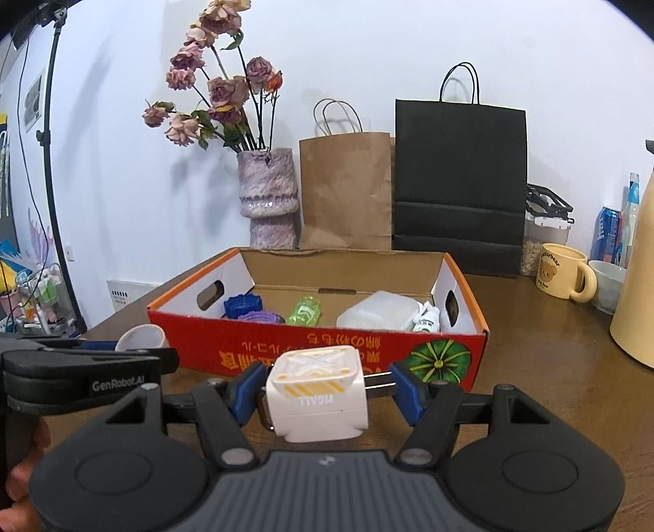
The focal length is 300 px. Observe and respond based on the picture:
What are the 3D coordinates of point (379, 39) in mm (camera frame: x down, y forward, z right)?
(-582, 499, 116)

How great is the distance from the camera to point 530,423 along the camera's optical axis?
0.068 meters

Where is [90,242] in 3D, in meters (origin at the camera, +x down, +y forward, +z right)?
(-0.242, 1.062, -1.092)

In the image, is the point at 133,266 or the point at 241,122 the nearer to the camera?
the point at 241,122

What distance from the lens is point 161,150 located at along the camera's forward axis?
77.8cm

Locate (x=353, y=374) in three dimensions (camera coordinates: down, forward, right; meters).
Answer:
(0.031, 0.116, 0.010)

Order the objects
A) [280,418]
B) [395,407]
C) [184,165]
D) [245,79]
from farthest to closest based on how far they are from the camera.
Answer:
[184,165] → [245,79] → [395,407] → [280,418]

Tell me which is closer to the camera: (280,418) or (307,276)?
(280,418)

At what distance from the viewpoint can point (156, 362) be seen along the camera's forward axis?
138 mm

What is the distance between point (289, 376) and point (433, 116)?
54.6cm

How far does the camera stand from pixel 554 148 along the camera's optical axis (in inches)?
19.01

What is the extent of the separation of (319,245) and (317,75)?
417 millimetres

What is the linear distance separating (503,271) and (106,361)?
0.612 meters

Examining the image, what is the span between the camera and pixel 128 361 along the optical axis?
11.8 centimetres

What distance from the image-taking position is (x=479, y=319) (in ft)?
0.791

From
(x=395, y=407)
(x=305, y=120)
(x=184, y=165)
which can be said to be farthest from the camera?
(x=184, y=165)

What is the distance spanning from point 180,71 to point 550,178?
86.5cm

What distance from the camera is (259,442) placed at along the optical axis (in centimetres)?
21.4

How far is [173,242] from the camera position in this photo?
90.2cm

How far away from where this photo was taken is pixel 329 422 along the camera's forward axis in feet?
0.378

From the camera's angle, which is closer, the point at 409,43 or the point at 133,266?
the point at 409,43

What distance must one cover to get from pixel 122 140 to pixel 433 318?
114.9 centimetres

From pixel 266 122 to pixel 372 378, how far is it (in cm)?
72.5
